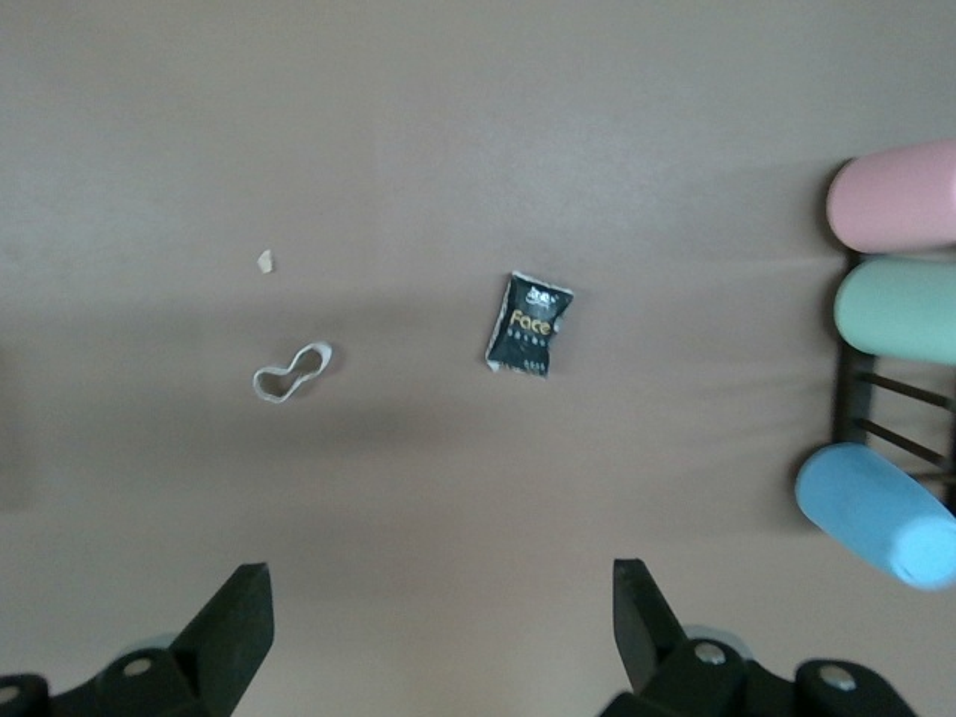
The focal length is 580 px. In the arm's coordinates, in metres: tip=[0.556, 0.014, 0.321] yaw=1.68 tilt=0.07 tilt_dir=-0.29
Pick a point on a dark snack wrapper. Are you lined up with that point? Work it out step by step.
Dark snack wrapper: at (532, 305)
Where the gripper would land: (476, 361)
Offset right in the picture ≈ 0.046 m
Offset up in the picture ≈ 0.046 m
Picture right, in the arm's axes = (cos(yaw), sin(yaw)) = (cos(1.68), sin(1.68)) = (-0.109, 0.994)
Picture up, in the arm's axes = (-sin(yaw), cos(yaw)) = (-0.994, -0.109)
Move = offset right × picture right + offset up × picture up = 0.046 × (-0.109, 0.994) + 0.046 × (-0.994, -0.109) = (-0.051, 0.041) m
Target = tip + move = (0.556, 0.014) + (-0.051, 0.041) = (0.505, 0.055) m
Length of the move = √((-0.051)² + 0.041²) = 0.065 m
Lined up (within 0.02 m)? 0.065 ≥ 0.02, so no
